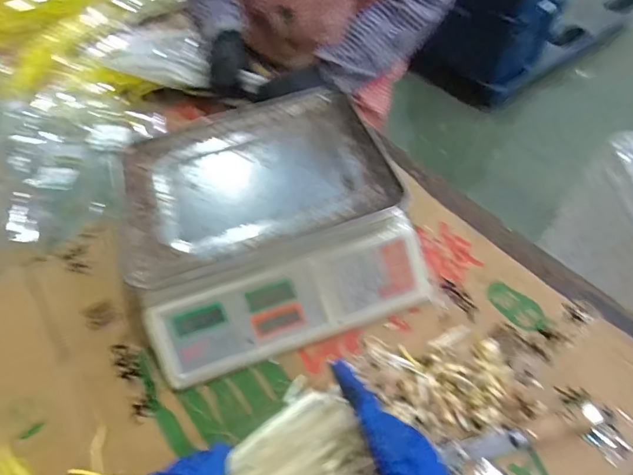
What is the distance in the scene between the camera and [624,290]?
1.253m

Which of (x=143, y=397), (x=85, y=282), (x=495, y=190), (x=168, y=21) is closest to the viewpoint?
(x=143, y=397)

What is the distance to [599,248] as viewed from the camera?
1.236 metres

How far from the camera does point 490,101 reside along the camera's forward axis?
212.5 centimetres

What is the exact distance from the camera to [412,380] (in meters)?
0.498

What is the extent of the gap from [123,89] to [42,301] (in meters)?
0.425

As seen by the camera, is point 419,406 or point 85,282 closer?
point 419,406

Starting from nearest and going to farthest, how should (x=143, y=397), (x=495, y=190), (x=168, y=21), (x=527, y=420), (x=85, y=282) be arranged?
(x=527, y=420) < (x=143, y=397) < (x=85, y=282) < (x=168, y=21) < (x=495, y=190)

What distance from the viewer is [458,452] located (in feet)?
1.485

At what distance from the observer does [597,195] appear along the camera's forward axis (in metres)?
1.115

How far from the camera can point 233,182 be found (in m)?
0.561

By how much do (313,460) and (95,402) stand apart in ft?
0.920

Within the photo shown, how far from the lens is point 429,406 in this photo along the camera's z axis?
0.472 metres

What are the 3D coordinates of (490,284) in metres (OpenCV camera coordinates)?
(0.228, 0.061, 0.574)

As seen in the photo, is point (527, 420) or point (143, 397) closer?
point (527, 420)

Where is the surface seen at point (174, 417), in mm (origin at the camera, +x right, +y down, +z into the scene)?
(-162, 205, 499)

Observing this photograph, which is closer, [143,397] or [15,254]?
[143,397]

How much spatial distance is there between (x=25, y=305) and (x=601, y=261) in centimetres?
140.9

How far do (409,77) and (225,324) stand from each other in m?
1.797

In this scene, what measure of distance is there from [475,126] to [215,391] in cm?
169.1

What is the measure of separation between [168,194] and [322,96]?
257 mm

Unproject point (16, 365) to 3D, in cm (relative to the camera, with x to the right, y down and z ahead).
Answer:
(-37.1, 15.8, 53.9)

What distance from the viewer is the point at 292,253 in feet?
1.675
